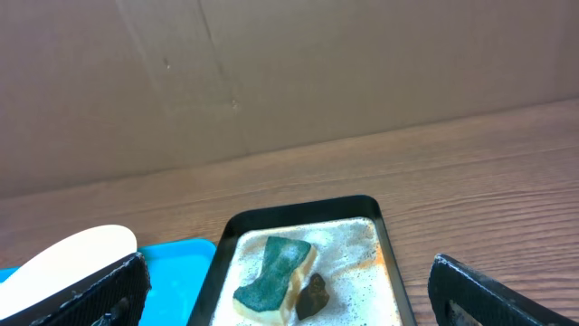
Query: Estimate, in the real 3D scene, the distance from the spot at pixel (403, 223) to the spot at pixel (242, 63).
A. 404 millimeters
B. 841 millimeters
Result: A
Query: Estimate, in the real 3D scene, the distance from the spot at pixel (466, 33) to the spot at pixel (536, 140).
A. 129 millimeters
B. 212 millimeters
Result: B
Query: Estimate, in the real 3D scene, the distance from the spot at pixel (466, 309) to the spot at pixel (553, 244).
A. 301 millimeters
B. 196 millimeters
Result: A
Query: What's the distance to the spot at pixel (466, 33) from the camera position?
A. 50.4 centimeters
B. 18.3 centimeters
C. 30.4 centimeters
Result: A
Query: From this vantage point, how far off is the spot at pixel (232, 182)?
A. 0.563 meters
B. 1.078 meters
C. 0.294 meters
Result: A
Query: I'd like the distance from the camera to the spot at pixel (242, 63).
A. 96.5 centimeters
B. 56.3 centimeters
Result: B
